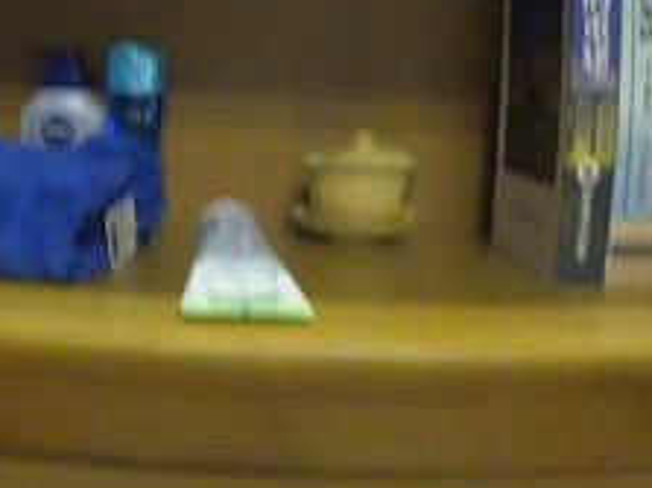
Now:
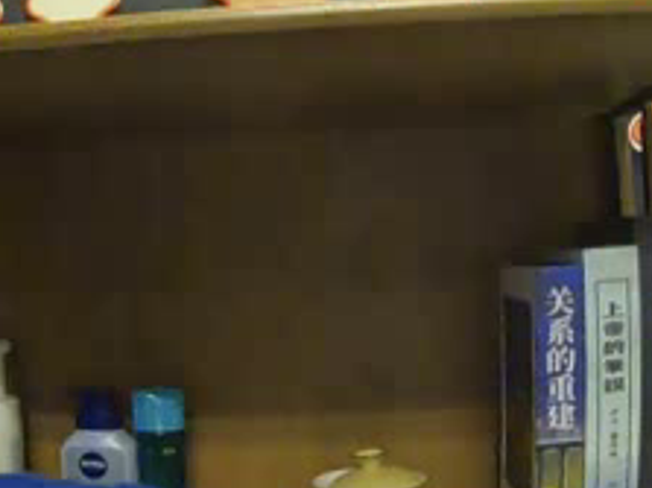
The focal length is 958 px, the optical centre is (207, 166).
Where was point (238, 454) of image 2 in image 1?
[211, 137]
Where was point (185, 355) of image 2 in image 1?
[159, 29]
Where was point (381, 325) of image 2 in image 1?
[372, 11]
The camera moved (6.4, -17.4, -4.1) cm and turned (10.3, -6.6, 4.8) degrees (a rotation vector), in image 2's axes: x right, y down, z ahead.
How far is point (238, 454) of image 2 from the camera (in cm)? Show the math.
Same point in image 1: (211, 137)
Lens distortion: too large to triangulate
Depth ≈ 78.1 cm
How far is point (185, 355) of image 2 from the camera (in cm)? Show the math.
Same point in image 1: (159, 29)
Lens distortion: too large to triangulate
Depth ≈ 80.0 cm
